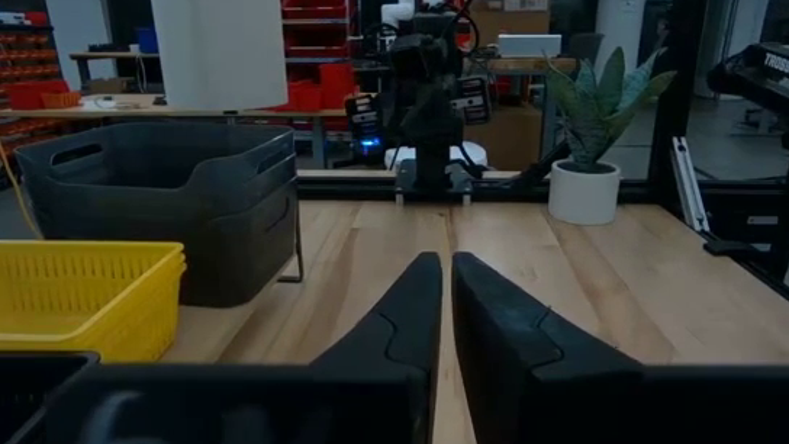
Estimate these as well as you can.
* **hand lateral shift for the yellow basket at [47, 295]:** 28.4 cm to the left
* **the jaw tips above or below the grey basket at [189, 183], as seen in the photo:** below
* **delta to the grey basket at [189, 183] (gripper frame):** 18.2 cm to the left / 5.9 cm down / 24.6 cm forward
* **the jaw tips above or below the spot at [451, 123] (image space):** below
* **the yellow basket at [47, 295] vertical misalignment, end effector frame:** 13.4 cm down
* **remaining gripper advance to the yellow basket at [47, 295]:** 20.5 cm
